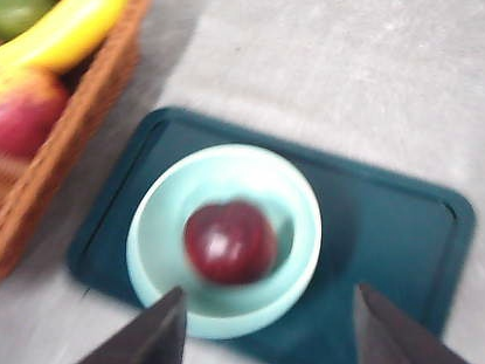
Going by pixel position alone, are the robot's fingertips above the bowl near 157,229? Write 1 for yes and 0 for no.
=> 0
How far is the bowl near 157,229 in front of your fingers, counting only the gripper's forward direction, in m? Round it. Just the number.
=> 0.21
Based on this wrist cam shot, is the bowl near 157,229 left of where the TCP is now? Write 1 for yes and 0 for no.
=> 1
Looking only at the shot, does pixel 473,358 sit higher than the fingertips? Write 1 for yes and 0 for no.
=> 0
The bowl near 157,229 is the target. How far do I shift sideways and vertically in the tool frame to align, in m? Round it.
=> 0.07 left, then 0.09 down
